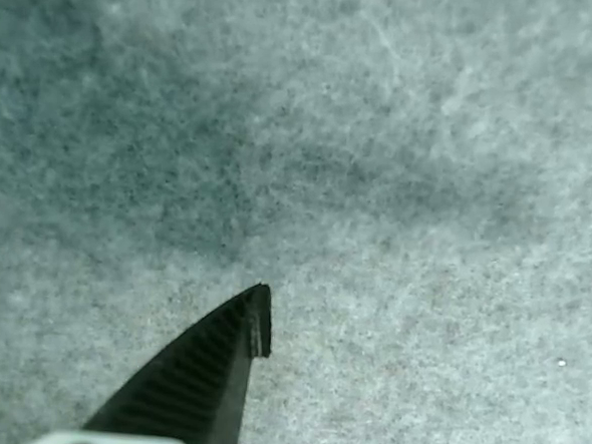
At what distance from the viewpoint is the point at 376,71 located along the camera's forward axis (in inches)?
4.56

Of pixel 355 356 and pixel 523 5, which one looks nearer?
pixel 523 5

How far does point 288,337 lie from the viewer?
140 mm

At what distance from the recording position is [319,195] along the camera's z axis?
12.6 centimetres

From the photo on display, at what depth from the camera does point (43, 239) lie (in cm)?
13.2

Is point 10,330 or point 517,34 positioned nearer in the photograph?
point 517,34

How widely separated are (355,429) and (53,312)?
0.101 m

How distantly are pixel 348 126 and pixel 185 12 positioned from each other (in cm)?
5.0

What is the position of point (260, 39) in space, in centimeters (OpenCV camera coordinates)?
(-0.9, -4.6, 11.4)

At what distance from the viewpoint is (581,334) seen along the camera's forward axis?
0.139m

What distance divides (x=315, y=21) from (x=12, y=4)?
75 mm

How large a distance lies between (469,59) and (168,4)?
77 millimetres

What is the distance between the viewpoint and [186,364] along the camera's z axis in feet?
0.307

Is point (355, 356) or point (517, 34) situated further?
point (355, 356)

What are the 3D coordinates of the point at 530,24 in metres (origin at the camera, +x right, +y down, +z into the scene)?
(0.059, -0.050, 0.113)

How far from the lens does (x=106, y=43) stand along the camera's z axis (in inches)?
4.52

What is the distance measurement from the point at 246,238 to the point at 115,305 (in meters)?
0.045

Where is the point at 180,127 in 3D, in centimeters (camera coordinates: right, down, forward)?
(-3.1, -2.5, 12.1)

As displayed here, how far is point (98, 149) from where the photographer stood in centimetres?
12.4

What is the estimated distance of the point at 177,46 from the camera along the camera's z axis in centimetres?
11.5

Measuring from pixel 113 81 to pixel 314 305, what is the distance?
83 mm
